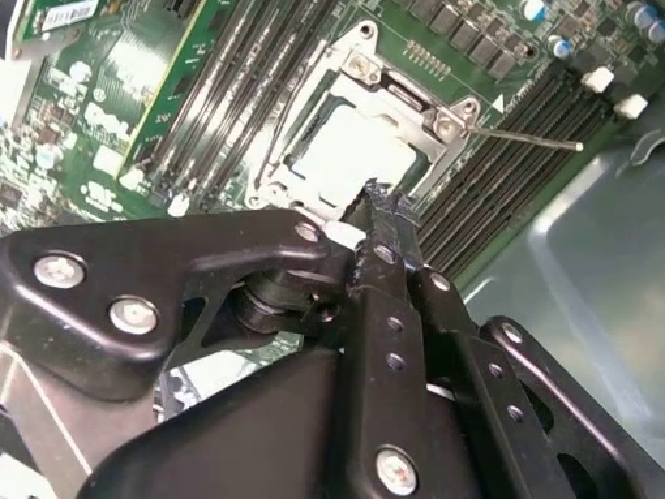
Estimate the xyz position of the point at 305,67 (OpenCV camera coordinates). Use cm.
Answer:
(-1.1, -7.7, 21.8)

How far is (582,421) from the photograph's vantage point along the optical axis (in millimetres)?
98

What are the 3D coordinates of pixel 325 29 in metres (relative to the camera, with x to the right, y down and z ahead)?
(-0.003, -0.090, 0.211)

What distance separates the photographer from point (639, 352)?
0.562 ft

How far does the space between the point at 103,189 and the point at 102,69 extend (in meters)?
0.059

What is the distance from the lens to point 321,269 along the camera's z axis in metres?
0.112

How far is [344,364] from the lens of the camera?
0.082 m

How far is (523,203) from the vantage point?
247 mm

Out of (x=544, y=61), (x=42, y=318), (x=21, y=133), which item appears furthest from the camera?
(x=21, y=133)

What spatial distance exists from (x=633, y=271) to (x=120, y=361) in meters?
0.189

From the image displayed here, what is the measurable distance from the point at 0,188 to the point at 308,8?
0.173 meters

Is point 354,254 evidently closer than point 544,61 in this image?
Yes

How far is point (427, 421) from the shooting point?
0.240 ft

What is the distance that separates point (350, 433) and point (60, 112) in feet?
0.735

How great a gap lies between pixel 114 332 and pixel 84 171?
0.689ft

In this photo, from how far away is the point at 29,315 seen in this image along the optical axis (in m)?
0.064

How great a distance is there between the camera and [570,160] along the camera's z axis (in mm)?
236

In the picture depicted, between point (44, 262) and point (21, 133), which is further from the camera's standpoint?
point (21, 133)

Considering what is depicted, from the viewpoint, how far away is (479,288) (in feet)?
0.880

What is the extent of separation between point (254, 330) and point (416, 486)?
5.4 centimetres

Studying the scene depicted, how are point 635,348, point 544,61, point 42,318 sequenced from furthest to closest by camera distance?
1. point 544,61
2. point 635,348
3. point 42,318

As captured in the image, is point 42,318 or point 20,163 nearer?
point 42,318

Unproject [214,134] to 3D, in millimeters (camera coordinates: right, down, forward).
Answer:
(-53, -52, 233)
